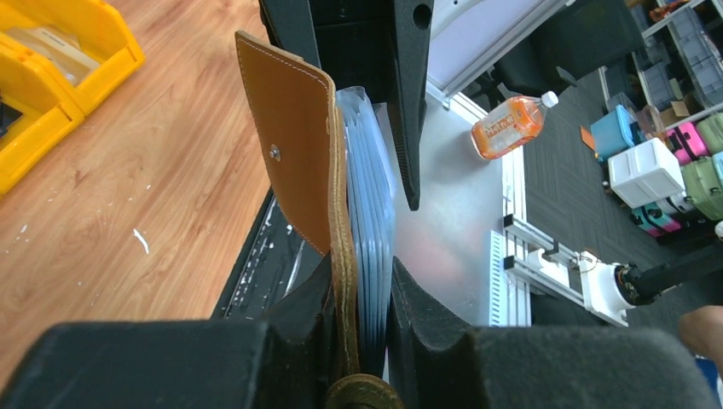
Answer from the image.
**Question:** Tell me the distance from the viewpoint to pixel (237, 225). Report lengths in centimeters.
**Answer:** ~50.6cm.

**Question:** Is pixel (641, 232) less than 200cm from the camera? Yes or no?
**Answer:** No.

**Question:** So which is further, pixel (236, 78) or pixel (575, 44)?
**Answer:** Pixel (575, 44).

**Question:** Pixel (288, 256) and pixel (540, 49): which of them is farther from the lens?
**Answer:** Pixel (540, 49).

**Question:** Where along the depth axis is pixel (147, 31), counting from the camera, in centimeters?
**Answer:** ~54.0cm.

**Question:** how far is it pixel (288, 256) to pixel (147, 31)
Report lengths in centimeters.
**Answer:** ~39.5cm.

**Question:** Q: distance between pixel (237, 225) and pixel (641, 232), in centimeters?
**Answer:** ~414.8cm.

